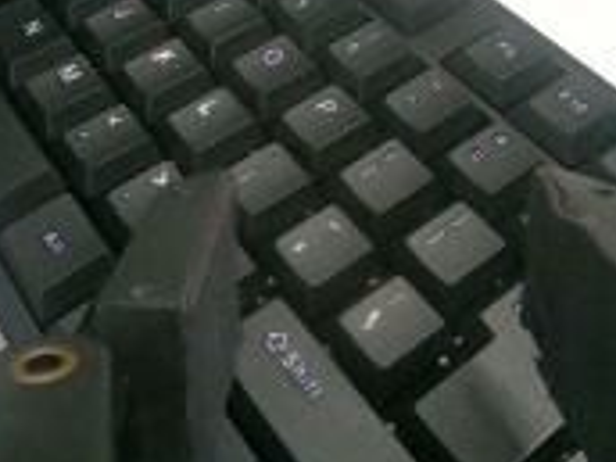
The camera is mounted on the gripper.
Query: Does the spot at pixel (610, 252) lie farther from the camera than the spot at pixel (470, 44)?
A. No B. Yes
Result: A. No
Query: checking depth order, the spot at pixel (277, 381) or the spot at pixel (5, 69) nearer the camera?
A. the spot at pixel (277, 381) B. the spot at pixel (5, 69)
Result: A. the spot at pixel (277, 381)
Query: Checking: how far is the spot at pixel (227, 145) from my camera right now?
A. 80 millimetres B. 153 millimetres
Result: B. 153 millimetres
